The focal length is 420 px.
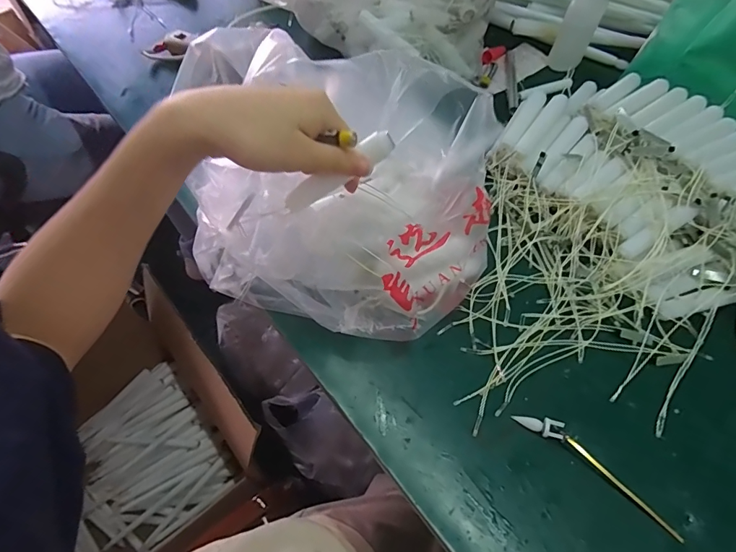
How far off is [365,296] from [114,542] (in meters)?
0.961

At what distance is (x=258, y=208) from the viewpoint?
0.323 metres

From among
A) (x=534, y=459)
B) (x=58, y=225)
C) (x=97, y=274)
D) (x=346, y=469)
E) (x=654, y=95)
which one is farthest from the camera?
(x=346, y=469)

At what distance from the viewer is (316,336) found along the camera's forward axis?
38.4 cm

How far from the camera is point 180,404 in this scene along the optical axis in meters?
1.051

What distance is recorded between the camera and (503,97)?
0.577 meters

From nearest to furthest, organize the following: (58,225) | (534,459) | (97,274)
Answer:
(58,225) < (97,274) < (534,459)

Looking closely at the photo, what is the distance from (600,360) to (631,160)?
0.694 feet

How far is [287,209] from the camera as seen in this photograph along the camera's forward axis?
12.56 inches

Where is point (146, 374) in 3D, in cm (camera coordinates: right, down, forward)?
(-55.2, 24.6, 103.8)

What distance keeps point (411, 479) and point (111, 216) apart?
11.38 inches

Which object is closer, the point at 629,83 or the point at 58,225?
the point at 58,225

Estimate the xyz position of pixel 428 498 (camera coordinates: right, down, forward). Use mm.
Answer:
(46, 171, 326)

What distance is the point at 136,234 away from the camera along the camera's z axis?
11.39 inches

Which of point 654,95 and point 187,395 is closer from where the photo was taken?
point 654,95

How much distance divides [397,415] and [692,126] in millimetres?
434

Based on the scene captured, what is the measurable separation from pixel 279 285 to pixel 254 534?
309 mm

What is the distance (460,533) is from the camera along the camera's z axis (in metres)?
0.313

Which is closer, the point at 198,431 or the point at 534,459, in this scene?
the point at 534,459

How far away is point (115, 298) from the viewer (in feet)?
1.012

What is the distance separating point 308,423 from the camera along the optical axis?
985 millimetres

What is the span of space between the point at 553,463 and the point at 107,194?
0.377 metres

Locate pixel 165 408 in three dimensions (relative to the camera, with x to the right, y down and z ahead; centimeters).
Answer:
(-51.5, 33.6, 105.4)
